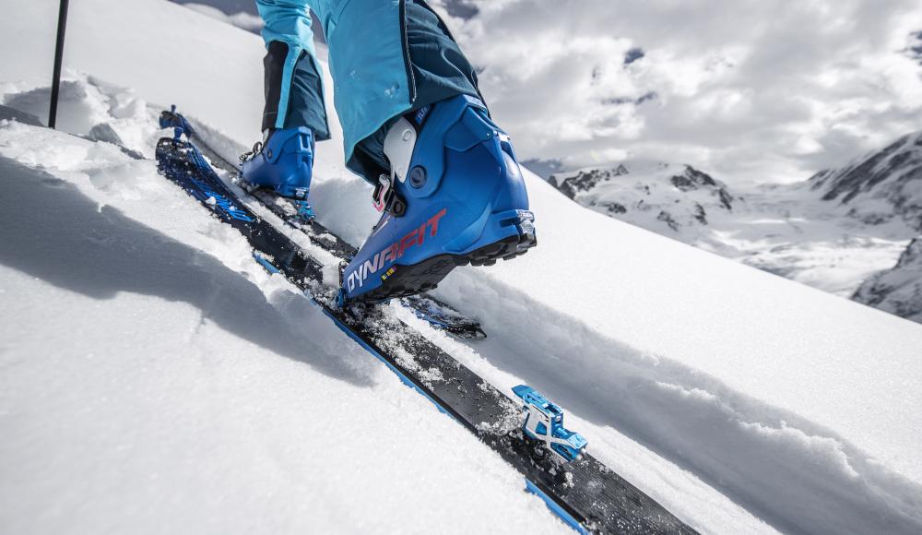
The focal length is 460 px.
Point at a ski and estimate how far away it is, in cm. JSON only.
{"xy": [325, 236], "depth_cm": 98.5}
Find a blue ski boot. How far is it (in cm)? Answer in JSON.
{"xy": [441, 203], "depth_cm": 56.8}
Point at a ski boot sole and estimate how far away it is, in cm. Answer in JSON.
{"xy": [444, 267], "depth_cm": 58.7}
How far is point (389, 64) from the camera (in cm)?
58.2
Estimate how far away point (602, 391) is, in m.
0.75
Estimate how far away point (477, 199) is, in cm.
54.1
